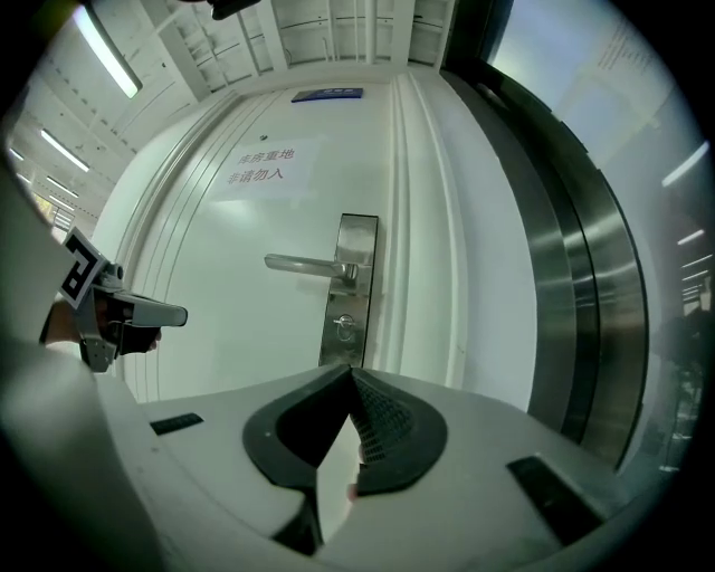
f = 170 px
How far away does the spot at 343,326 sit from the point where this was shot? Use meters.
around 0.257 meters
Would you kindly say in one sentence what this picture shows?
A wide-angle view past an open gripper shows a closed white door with a metal lever handle and a sign in red Chinese characters, with lit ceiling lights overhead.
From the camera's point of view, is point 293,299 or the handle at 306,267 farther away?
point 293,299
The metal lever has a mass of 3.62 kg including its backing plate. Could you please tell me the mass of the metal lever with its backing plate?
Its mass is 3.62 kg.
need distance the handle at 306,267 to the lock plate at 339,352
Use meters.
around 0.137 meters
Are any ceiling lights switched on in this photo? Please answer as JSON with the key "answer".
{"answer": "yes"}
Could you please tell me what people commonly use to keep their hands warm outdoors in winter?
Gloves or mittens
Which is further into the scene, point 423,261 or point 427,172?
point 427,172
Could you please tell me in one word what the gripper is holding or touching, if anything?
Nothing
